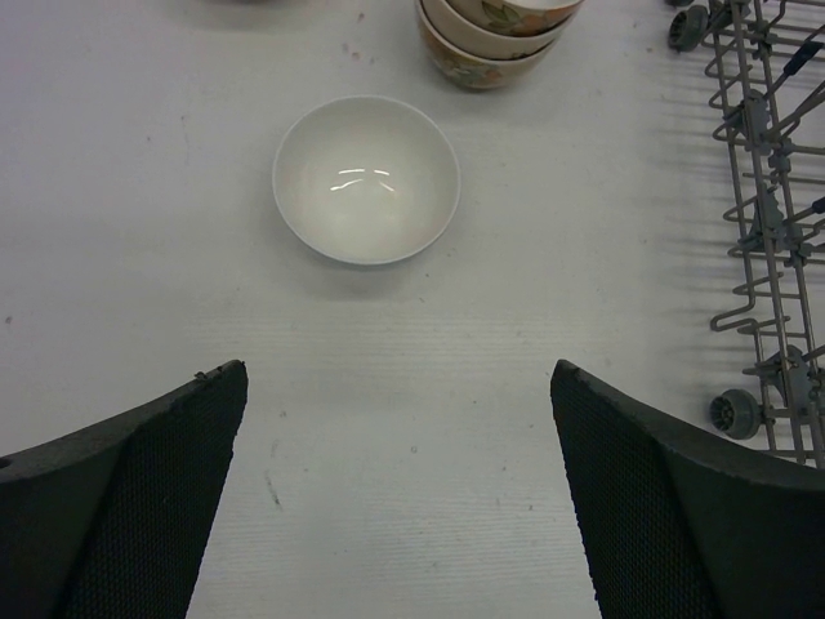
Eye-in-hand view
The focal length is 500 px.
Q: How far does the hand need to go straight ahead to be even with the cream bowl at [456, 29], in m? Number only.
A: 0.282
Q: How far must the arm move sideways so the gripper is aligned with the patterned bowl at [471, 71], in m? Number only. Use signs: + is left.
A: -0.047
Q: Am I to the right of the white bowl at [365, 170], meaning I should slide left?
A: yes
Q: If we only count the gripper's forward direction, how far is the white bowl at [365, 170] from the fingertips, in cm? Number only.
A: 25.3
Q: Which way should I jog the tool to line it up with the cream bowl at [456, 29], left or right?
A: right
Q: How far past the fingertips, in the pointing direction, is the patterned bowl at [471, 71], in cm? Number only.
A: 29.5
